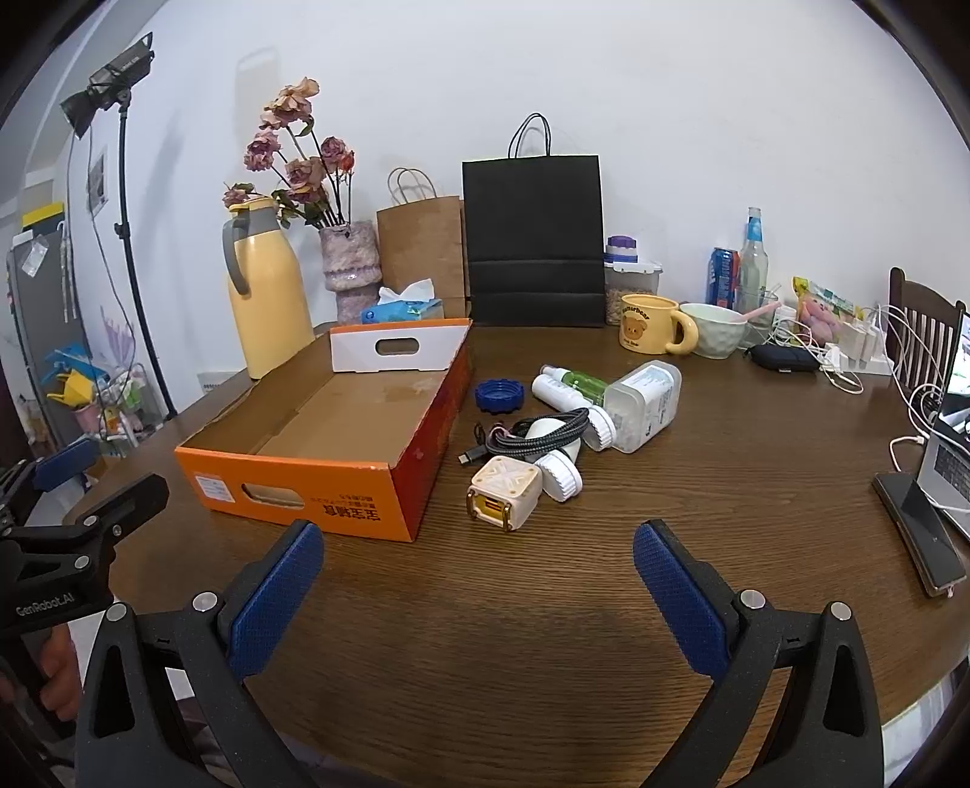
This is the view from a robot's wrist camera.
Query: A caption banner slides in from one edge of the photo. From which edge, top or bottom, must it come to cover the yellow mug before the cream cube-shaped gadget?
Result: Top
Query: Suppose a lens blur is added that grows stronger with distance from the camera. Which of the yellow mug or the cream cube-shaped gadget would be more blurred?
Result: The yellow mug
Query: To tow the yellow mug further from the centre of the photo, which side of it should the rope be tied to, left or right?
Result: Right
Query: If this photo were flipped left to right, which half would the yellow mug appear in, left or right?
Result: Left
